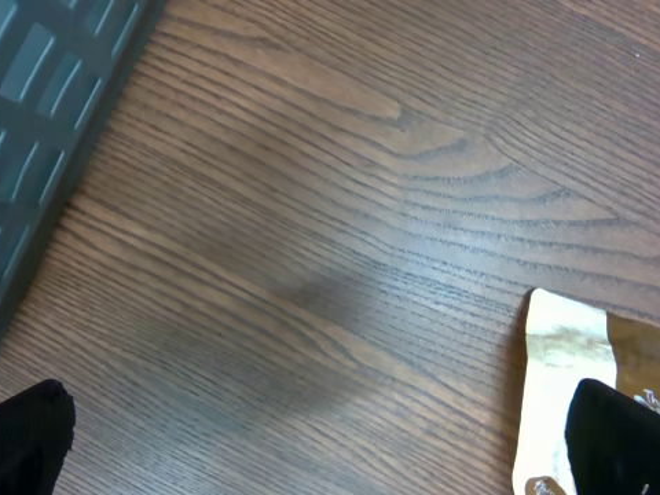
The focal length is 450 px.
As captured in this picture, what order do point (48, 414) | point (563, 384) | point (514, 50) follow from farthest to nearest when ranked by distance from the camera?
point (514, 50), point (563, 384), point (48, 414)

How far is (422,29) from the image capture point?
0.244m

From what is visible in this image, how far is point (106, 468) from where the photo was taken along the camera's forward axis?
235mm

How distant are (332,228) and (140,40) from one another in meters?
0.141

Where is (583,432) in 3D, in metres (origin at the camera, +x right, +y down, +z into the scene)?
(0.047, 0.034, 0.084)

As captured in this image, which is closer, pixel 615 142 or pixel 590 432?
pixel 590 432

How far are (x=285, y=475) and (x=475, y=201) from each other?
18.0 cm

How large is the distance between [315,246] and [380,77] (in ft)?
0.321

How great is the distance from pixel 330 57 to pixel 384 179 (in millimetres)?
72

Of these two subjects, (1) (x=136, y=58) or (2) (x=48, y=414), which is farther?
(1) (x=136, y=58)

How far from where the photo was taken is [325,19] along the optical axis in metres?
0.241

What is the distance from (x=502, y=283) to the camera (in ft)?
0.804

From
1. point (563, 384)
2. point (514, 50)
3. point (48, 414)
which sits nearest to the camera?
point (48, 414)

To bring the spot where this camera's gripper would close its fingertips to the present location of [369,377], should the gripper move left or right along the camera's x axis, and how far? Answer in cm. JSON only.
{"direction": "right", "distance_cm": 2.6}

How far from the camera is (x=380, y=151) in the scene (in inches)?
9.53

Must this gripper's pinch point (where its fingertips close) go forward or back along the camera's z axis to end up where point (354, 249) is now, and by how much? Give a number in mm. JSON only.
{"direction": "forward", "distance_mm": 146}

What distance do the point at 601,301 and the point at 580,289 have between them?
1.3cm

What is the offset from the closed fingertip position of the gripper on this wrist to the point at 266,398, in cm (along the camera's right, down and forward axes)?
(-3.0, 4.7, 14.4)

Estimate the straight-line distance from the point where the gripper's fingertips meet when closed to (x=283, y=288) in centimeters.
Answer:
14.6

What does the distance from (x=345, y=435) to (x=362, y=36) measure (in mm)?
216

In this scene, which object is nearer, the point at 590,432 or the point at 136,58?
the point at 590,432

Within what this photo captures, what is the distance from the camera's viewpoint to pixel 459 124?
0.244m

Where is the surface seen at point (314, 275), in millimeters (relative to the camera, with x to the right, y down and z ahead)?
(-9, 15, 240)

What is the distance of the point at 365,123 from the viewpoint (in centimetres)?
24.2

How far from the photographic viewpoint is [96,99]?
0.206 meters

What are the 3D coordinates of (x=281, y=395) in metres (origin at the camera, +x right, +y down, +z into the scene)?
(-0.026, 0.080, 0.239)

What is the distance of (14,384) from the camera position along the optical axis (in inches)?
9.16
